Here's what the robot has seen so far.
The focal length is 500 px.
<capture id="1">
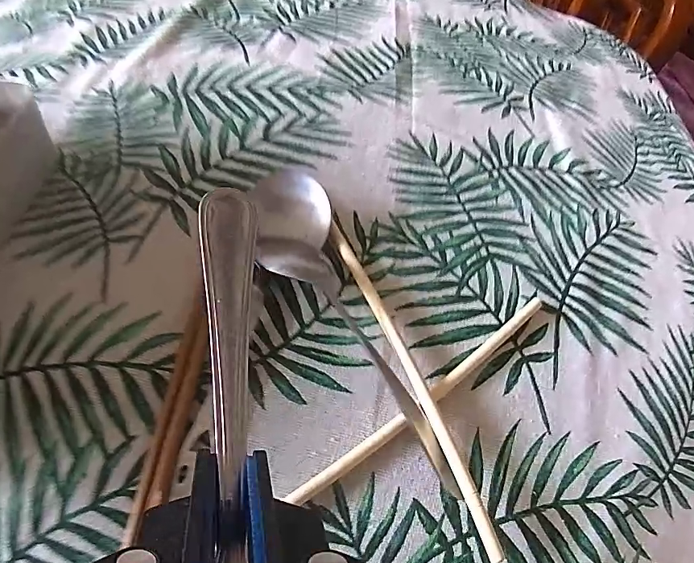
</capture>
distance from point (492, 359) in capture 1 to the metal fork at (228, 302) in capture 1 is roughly 12.5 cm
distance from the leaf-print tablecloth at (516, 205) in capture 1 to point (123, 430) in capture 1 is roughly 23.7 cm
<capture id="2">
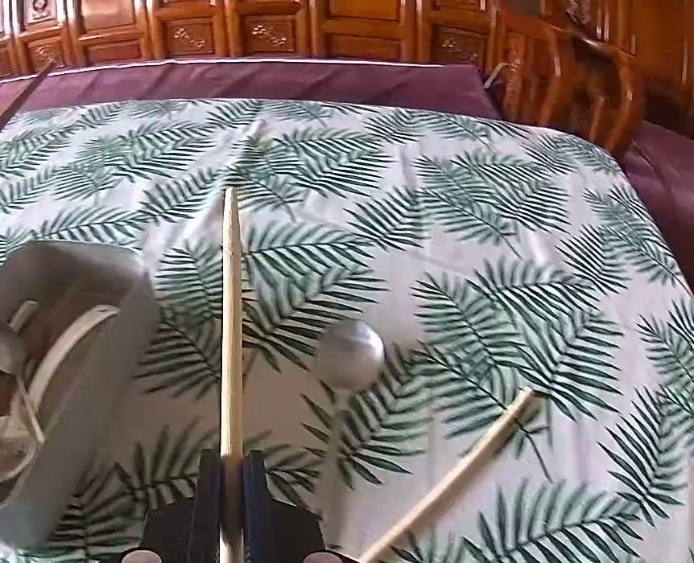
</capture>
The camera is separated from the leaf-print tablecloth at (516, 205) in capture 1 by 27.7 cm.
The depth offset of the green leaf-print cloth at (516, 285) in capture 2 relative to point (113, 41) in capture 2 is -80.0 cm.
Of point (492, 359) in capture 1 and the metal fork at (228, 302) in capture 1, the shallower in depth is the metal fork at (228, 302) in capture 1.
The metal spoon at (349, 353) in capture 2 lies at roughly 31.8 cm from the camera.
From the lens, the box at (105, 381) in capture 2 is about 26.4 cm away.
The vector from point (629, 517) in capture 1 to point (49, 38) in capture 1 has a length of 52.8 cm.
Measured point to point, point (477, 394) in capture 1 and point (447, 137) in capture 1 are 17.0 cm apart.
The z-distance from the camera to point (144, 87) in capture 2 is 102.1 cm.
